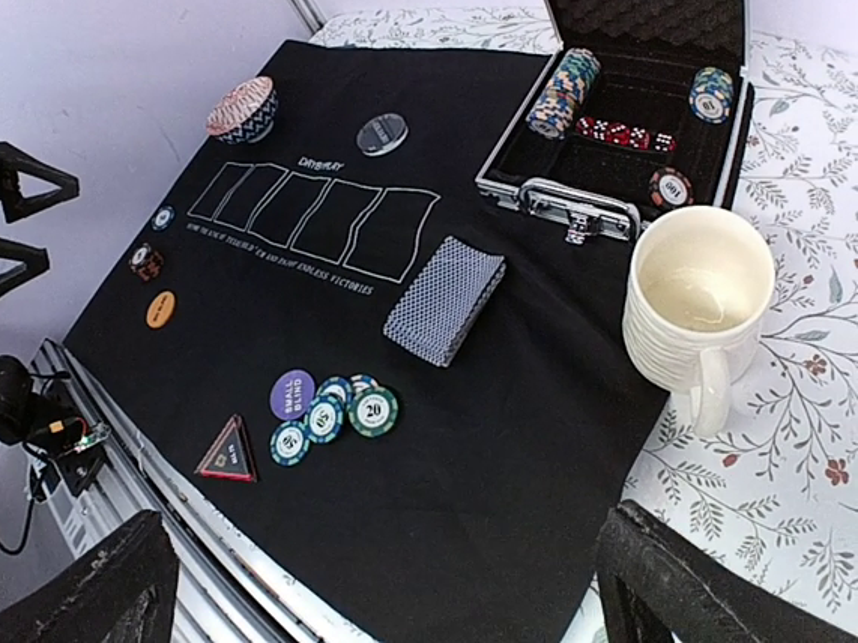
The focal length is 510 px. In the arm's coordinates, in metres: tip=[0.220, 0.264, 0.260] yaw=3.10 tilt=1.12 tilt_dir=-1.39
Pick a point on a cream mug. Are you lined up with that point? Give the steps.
Cream mug: at (702, 266)
Spot straight below the gripper: (549, 573)
Gap right in the picture ≈ 0.143 m
Gap up in the picture ≈ 0.170 m
Picture right, in the arm's axes = (cos(yaw), sin(yaw)) = (cos(3.10), sin(3.10)) = (-0.999, 0.042)
Picture up, in the arm's axes = (-sin(yaw), cos(yaw)) = (-0.042, -0.999)
Move = gap right × picture right + gap up × picture up = 0.143 × (-0.999, 0.042) + 0.170 × (-0.042, -0.999) = (-0.150, -0.164) m
New position = tip + move = (0.220, 0.264) + (-0.150, -0.164) = (0.070, 0.100) m
Length of the move = √((-0.150)² + (-0.164)²) = 0.222 m
Lined up (within 0.02 m)? 0.222 ≥ 0.02, so no
